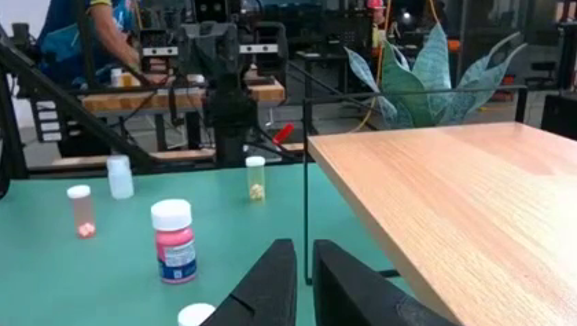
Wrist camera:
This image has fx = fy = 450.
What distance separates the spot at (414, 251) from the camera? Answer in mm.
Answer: 187 millimetres
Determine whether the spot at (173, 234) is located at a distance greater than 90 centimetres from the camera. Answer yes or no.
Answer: no
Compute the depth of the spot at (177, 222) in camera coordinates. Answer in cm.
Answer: 41.8 centimetres
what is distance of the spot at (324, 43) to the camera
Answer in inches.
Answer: 187.6 inches
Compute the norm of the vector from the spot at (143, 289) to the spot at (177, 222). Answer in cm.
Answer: 7.7 centimetres
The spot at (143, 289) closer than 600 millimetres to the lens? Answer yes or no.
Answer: yes
